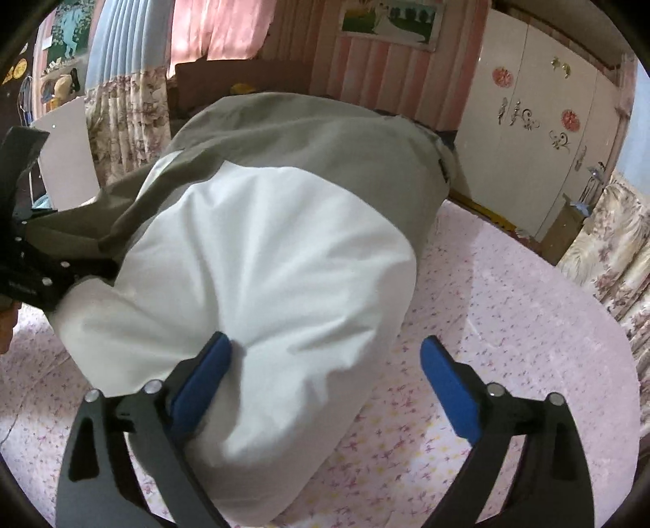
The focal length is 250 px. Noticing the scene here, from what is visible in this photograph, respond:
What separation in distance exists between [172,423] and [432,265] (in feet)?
0.839

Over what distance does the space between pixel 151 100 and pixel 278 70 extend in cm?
235.5

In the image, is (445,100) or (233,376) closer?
(233,376)

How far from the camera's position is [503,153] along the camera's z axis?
173.1cm

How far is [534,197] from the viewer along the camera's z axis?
1718 mm

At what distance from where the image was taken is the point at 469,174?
2.061 meters

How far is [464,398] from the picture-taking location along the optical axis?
6.8 cm

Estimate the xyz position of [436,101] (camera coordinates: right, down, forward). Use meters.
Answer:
(1.288, -1.932, 2.243)

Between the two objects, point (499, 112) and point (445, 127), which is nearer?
point (499, 112)

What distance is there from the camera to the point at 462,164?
6.734 ft

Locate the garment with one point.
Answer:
(284, 252)

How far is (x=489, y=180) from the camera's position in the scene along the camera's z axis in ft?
6.428

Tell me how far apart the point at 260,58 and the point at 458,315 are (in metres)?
3.291

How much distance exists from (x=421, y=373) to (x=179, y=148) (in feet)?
0.856

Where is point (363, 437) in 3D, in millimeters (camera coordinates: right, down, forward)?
(22, 100, 121)

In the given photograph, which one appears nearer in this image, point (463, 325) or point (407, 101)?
point (463, 325)

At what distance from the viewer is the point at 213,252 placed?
4.94 inches

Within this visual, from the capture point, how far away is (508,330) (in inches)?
7.71
